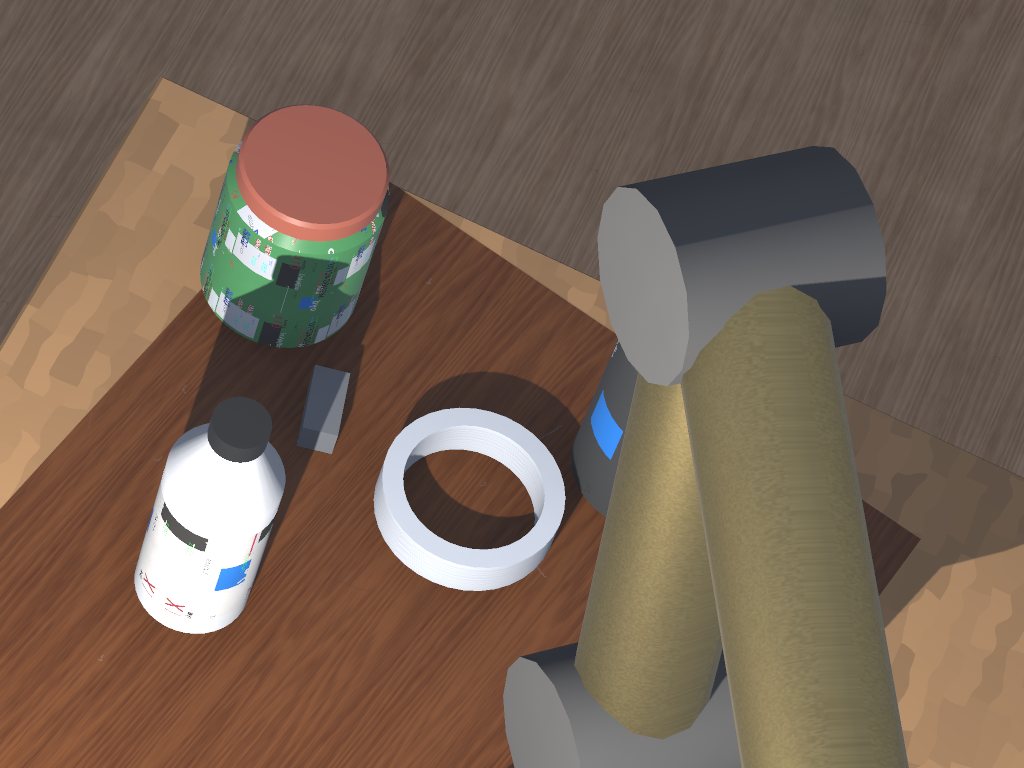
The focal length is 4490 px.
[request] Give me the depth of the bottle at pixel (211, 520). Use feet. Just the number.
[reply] 7.2
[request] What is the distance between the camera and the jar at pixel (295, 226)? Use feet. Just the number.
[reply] 7.6
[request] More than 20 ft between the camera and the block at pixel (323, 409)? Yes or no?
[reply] No
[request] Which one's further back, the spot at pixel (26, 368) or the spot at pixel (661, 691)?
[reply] spot at pixel (26, 368)
